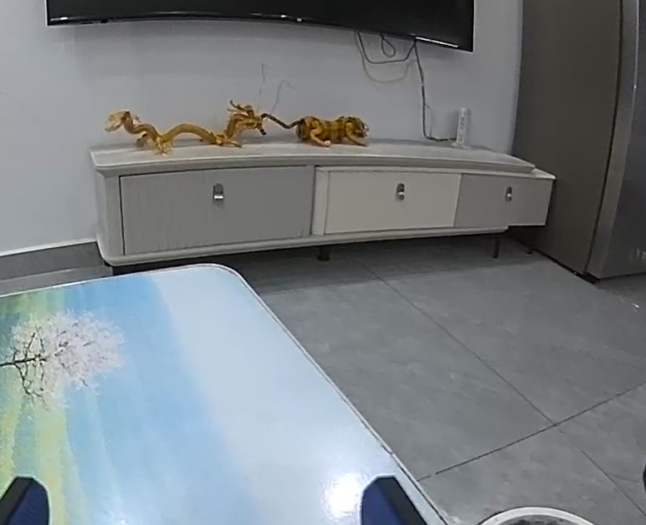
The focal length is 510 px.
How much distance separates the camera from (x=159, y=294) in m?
0.47

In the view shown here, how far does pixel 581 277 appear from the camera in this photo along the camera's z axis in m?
2.08

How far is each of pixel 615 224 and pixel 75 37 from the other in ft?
6.94

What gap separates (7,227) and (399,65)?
5.078 feet

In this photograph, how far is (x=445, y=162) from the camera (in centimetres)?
179.6

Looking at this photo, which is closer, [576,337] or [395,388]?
[395,388]

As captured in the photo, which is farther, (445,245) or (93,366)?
(445,245)

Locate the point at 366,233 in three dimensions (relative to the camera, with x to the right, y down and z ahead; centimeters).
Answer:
(14.9, -10.0, 174.3)

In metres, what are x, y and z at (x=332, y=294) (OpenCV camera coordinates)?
(0.029, 0.097, 1.588)

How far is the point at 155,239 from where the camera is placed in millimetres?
1388

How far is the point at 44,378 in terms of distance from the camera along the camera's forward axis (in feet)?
1.07

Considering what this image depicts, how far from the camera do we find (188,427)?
0.995 ft

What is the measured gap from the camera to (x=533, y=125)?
2.20 m

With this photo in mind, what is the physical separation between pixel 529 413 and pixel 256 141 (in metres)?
1.14

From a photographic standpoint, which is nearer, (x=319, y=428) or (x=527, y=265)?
(x=319, y=428)

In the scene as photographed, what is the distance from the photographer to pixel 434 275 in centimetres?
182.4

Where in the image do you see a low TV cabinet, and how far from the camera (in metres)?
[322,202], 1.612 metres

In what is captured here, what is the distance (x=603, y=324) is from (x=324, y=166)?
1139 mm

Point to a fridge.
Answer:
[621,77]
